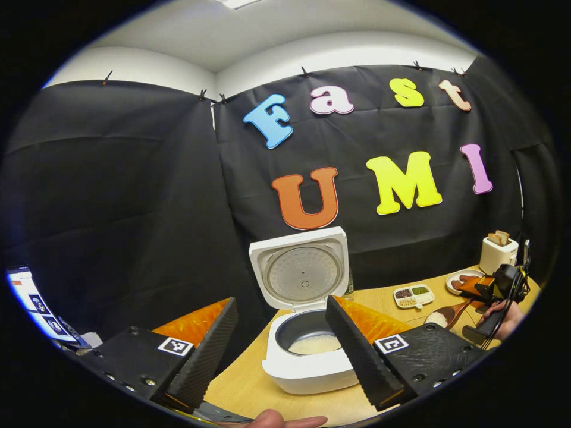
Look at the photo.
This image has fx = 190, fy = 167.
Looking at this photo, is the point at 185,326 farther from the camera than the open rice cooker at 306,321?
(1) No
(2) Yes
(1)
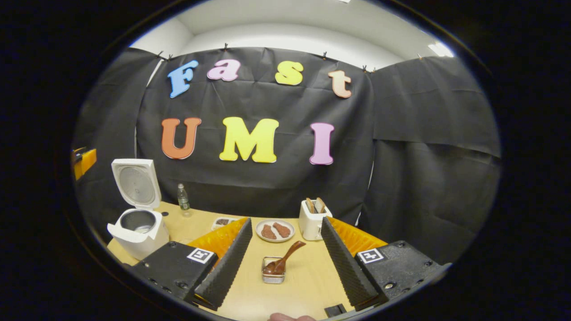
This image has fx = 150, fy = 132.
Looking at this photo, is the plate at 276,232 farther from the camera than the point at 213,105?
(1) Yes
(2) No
(2)
